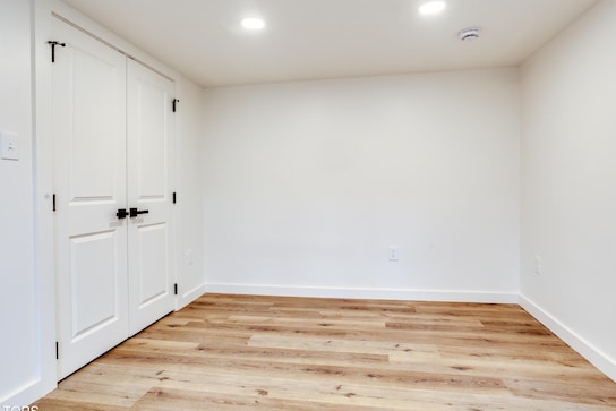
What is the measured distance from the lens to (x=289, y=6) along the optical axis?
187 centimetres

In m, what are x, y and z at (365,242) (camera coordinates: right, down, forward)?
(0.54, 0.35, 3.24)

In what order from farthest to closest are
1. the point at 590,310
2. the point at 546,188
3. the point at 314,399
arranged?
the point at 546,188 > the point at 590,310 > the point at 314,399

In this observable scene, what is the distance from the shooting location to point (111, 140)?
214 cm

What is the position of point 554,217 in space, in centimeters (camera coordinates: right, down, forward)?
(174, 8, 246)

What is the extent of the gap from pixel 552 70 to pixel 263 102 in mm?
2348

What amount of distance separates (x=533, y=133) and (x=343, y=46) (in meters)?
1.67

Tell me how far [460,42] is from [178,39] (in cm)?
197

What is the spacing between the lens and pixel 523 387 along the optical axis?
1.82m

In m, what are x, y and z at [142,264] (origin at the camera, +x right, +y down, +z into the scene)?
(-1.23, 0.43, 2.49)

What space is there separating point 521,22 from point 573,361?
2084mm

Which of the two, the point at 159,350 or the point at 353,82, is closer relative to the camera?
the point at 159,350

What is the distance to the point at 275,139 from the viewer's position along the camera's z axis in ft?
10.8

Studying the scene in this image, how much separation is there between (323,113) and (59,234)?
231 cm

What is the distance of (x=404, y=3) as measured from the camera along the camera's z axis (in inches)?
73.4

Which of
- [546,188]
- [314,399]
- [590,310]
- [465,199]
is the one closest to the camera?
[314,399]

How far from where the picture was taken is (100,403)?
1674 mm

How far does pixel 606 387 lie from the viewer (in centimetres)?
182

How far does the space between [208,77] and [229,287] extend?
205 centimetres

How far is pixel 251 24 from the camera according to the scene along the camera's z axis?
2.07 m

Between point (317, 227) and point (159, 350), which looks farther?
point (317, 227)

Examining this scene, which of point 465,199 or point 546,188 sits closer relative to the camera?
point 546,188

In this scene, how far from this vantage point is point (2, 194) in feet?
4.87
